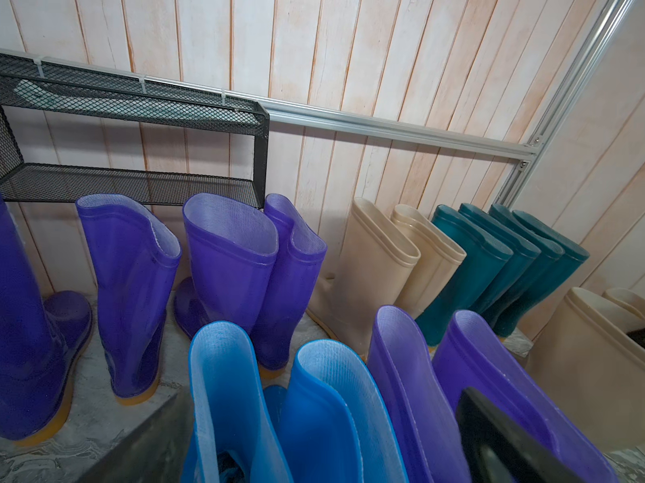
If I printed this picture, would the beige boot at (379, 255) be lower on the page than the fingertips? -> No.
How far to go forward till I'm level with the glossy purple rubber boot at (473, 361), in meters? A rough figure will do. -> 0.12 m.
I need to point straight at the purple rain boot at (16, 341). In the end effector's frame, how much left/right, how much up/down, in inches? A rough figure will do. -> 13 in to the left, 5 in down.
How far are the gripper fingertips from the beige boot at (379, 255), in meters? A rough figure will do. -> 0.32 m.
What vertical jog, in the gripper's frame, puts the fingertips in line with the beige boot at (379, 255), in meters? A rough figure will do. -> 0.11 m down.
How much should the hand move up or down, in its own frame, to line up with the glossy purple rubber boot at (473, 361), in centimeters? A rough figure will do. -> 11 cm down.
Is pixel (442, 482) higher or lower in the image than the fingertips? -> Lower.
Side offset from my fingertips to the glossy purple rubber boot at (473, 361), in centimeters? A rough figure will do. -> 14 cm to the right.
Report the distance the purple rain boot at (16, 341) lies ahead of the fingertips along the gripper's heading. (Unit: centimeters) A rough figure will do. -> 16 cm.
